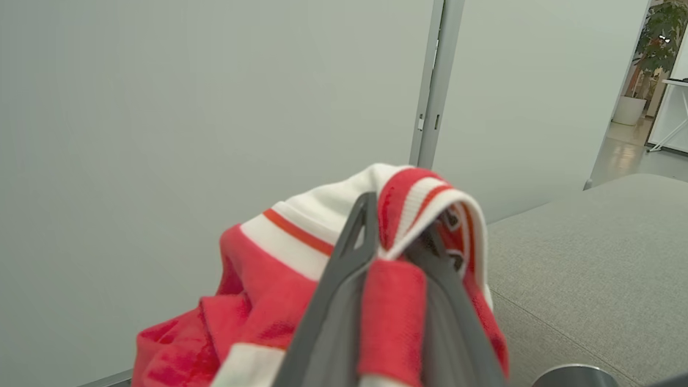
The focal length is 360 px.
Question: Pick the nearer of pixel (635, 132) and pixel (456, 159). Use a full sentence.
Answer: Pixel (635, 132) and pixel (456, 159) differ in depth, and the closer of them is pixel (456, 159).

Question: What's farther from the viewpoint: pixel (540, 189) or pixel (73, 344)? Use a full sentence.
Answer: Of pixel (540, 189) and pixel (73, 344), the one farther from the camera is pixel (540, 189).

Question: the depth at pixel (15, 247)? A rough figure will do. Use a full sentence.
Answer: From where the picture was taken, pixel (15, 247) is about 0.48 m away.

